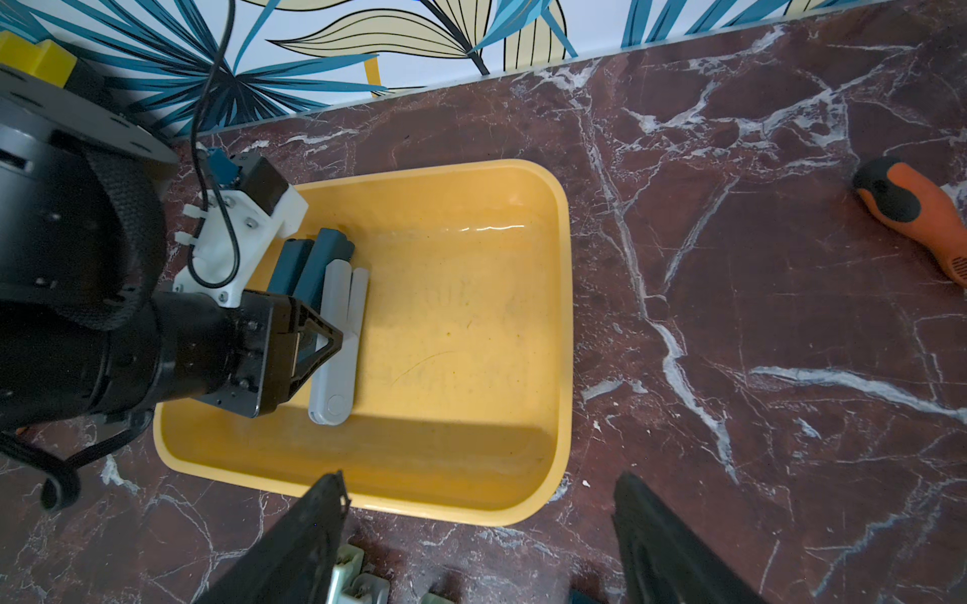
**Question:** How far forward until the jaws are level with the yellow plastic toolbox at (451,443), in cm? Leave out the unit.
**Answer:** 14.4

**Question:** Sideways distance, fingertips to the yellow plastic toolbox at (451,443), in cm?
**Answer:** left 2.2

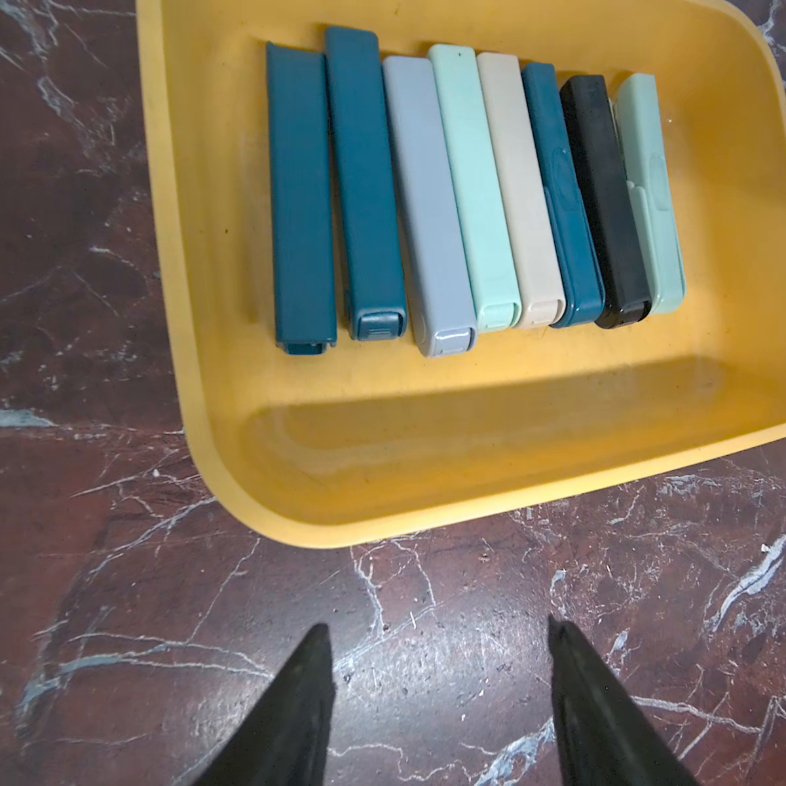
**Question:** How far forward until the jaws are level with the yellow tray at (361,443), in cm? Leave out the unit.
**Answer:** 13.5

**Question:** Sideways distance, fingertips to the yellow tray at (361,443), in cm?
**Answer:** left 4.2

